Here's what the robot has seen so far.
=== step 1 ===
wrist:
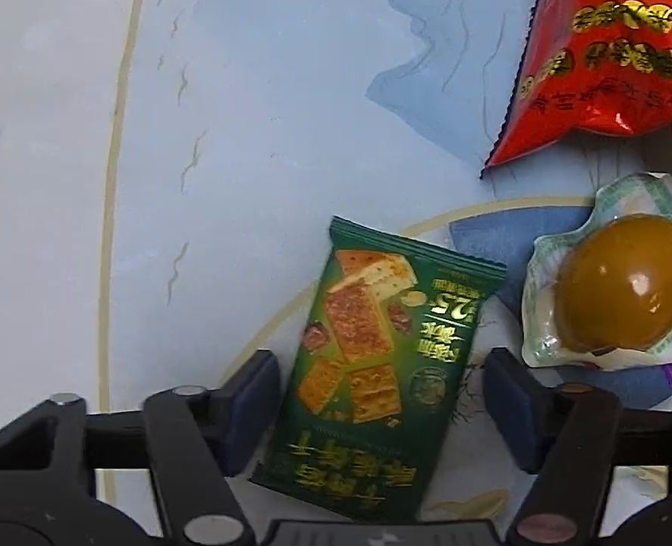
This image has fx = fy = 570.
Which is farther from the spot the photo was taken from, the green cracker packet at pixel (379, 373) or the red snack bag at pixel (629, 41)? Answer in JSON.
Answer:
{"value": "green cracker packet"}
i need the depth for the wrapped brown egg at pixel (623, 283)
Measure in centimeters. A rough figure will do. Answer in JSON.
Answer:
{"value_cm": 14}
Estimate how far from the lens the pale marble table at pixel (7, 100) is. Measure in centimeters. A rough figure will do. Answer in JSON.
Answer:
{"value_cm": 20}
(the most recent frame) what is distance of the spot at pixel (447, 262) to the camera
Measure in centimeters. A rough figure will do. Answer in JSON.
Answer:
{"value_cm": 16}
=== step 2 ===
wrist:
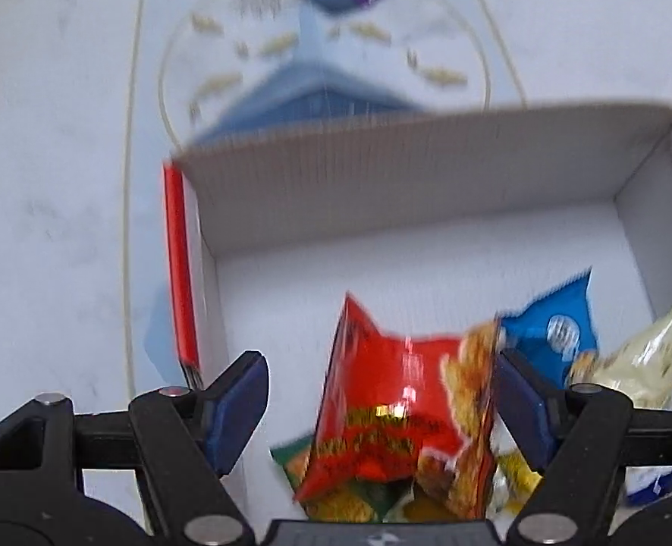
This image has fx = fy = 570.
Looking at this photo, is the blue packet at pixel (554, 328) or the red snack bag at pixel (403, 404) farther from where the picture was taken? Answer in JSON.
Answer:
{"value": "blue packet"}
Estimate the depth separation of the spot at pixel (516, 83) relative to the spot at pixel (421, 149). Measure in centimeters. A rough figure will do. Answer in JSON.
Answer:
{"value_cm": 13}
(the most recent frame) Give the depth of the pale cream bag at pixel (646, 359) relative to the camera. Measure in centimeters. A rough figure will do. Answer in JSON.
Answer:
{"value_cm": 25}
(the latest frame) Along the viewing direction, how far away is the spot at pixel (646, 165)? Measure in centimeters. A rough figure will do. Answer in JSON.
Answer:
{"value_cm": 32}
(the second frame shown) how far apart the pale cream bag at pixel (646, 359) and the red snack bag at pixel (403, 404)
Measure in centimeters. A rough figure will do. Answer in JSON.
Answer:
{"value_cm": 13}
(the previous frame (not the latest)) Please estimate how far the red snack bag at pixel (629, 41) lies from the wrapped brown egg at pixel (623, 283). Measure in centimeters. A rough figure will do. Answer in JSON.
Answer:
{"value_cm": 6}
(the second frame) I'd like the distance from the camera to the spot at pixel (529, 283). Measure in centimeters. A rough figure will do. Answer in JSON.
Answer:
{"value_cm": 34}
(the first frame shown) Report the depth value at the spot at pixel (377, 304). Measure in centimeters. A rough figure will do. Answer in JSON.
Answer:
{"value_cm": 16}
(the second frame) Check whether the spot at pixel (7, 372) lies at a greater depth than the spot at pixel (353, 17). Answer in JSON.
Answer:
{"value": false}
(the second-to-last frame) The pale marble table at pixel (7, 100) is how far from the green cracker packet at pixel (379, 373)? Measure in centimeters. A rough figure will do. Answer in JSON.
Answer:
{"value_cm": 18}
